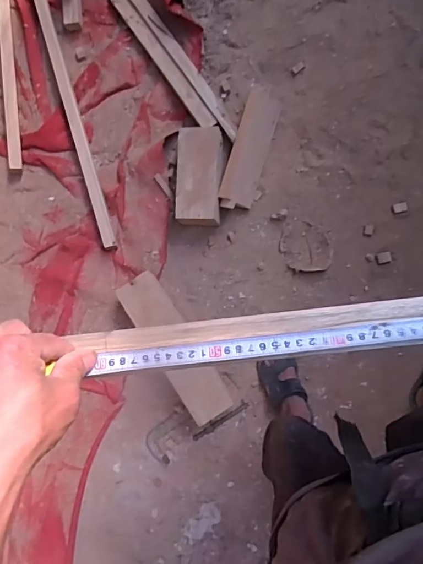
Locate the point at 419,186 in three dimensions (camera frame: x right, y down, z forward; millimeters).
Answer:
(598, -275, 1213)

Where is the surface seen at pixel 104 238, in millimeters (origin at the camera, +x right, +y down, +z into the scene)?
(-328, -133, 1297)

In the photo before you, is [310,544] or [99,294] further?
[99,294]

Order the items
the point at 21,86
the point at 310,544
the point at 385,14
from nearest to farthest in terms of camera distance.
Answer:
the point at 310,544 → the point at 385,14 → the point at 21,86

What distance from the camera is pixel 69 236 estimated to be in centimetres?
134.2

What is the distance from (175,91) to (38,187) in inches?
21.20

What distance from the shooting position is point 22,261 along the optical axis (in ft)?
4.41

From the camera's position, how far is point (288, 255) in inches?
49.94

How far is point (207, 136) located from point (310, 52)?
0.41 m

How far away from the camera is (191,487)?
128.3 cm

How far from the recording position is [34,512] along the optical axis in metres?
1.26

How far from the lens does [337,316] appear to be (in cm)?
34.5

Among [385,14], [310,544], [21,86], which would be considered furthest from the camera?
[21,86]

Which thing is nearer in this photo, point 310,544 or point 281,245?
point 310,544

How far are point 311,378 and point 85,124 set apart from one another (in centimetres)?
106.8

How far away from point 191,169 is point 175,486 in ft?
3.12

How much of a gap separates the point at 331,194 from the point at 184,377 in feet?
2.22

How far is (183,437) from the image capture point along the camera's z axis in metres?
1.29

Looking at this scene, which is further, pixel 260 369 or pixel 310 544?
pixel 260 369

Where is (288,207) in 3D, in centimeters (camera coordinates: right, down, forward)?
(23.3, -22.3, 126.8)

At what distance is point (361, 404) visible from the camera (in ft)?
4.03

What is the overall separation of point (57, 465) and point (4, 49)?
133.0 centimetres

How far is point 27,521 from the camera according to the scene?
126.0cm
